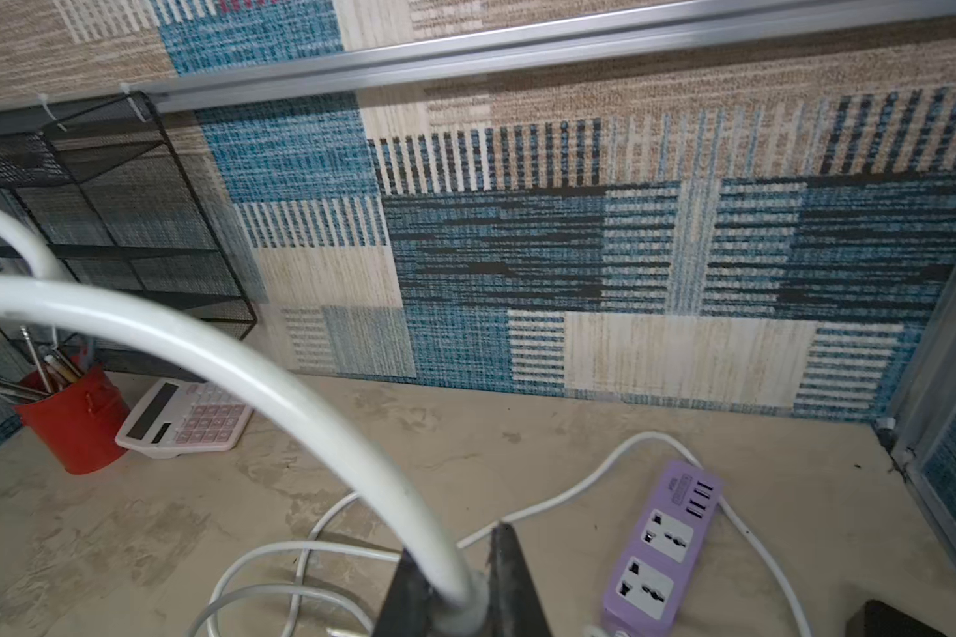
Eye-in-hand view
Input: hey, quick one: if someone slid the calculator near [187, 418] over to the purple power strip near [643, 597], would it be getting closer to the camera or farther from it? Format: JSON
Output: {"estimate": "closer"}
Input: To put the purple power strip near [643, 597] where the red pencil cup near [74, 421] is, should it go right or left in the photo? Format: JSON
Output: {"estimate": "left"}
Input: which way does the purple power strip near [643, 597] move in the image to get to the red pencil cup near [74, 421], up or down? Format: JSON
Output: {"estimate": "up"}
Input: Image-space vertical direction needed to move the purple power strip near [643, 597] onto the calculator near [187, 418]: up or down? Format: JSON
Output: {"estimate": "up"}
